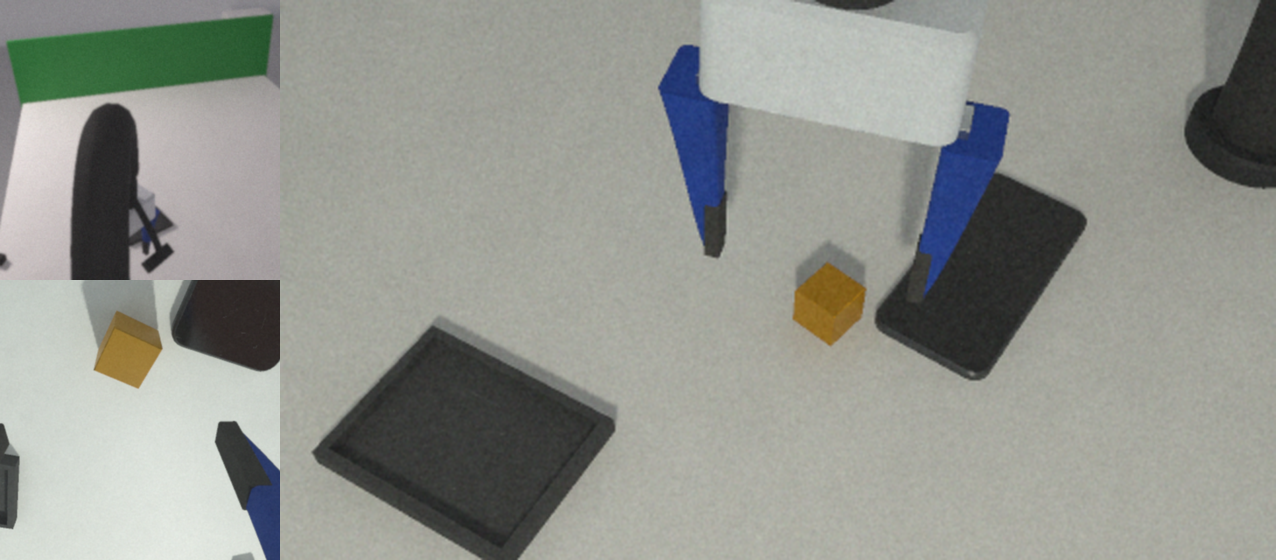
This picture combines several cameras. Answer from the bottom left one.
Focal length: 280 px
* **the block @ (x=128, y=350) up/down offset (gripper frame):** 3.0 cm up
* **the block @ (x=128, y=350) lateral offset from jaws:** 0.9 cm right
